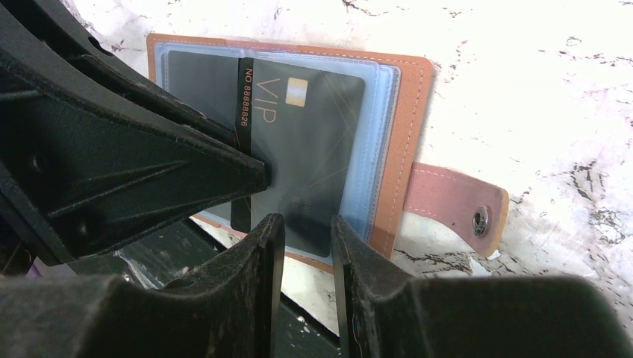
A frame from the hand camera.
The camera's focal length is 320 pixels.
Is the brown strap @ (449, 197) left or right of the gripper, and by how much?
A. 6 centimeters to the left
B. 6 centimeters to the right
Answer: B.
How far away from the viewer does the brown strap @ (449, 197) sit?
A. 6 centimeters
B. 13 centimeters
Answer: B.
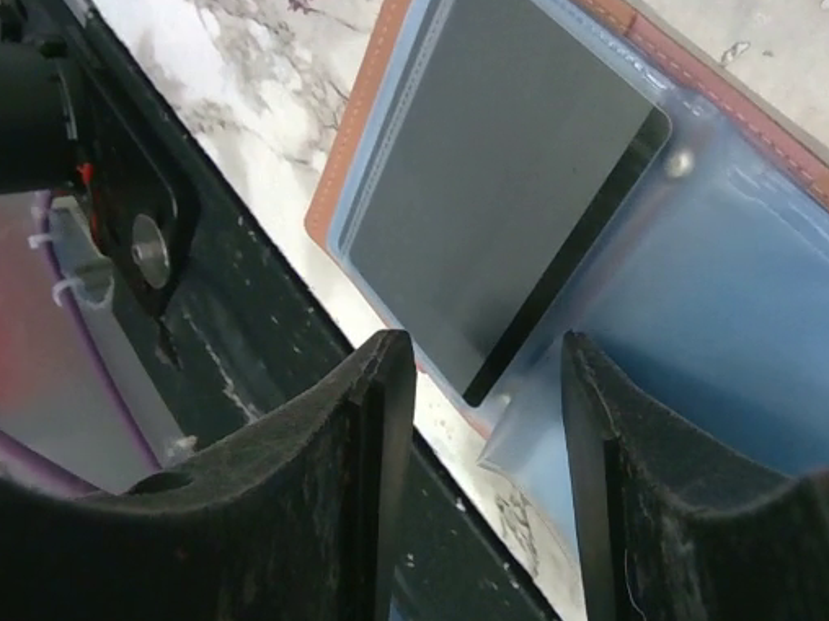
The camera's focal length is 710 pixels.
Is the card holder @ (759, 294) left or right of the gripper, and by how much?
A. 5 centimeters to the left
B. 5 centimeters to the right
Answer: B.
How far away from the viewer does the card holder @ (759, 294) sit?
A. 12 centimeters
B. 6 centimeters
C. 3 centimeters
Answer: A.
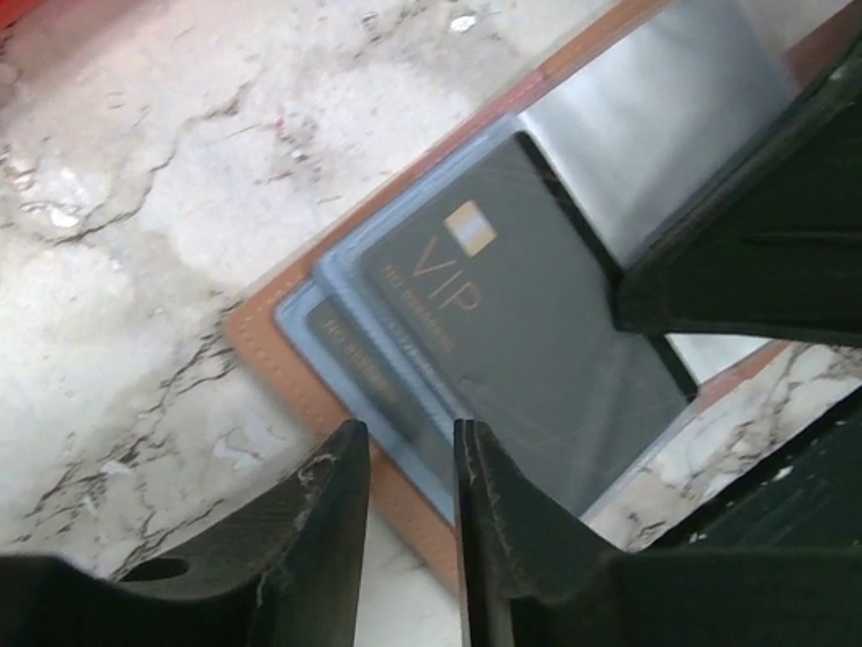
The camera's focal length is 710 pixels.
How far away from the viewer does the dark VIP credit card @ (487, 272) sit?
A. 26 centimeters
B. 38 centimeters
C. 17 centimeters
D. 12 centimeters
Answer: C.
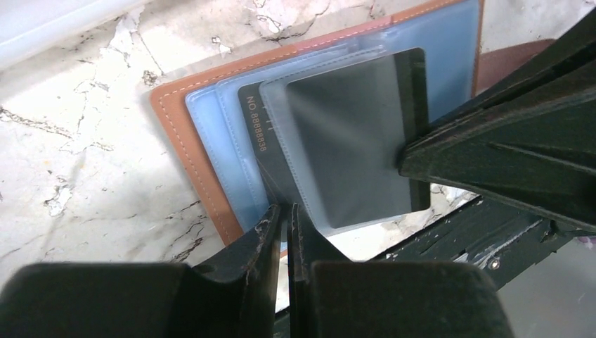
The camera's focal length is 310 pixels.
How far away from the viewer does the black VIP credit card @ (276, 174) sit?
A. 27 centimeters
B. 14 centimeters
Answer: B.
